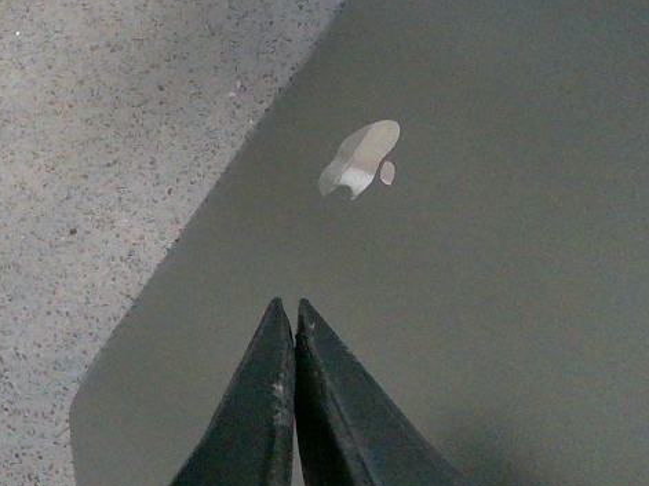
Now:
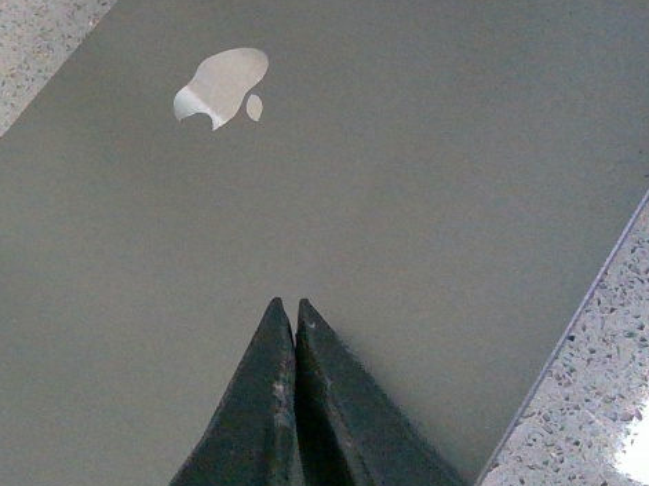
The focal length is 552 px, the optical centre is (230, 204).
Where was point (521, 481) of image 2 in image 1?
out of view
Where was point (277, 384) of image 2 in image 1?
on the gripper
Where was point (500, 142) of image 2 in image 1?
out of view
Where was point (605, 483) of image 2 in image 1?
out of view
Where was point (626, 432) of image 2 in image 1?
out of view
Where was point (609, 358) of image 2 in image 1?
out of view
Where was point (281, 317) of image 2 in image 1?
on the gripper
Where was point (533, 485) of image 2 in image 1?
out of view
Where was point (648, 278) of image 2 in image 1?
out of view
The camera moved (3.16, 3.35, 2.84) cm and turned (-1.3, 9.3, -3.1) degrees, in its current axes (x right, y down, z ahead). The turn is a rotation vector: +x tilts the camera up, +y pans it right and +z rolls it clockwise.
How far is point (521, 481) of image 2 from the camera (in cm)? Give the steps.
Match in image 1: out of view, so can't triangulate
Depth ≈ 17.6 cm
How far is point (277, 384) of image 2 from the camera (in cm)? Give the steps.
Match in image 1: it moves with the camera, so can't triangulate
Depth ≈ 7.5 cm
